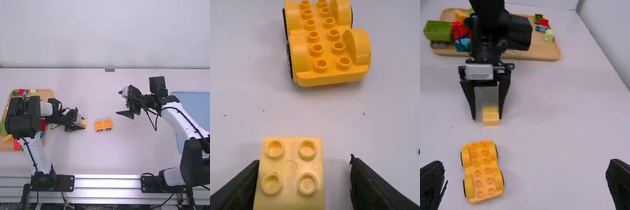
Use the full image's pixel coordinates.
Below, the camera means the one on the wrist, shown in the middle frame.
Sideways, where's the yellow two-by-two stud block at (291, 172) compared to the fingertips? I need it in centimeters.
Left by 0.7 cm

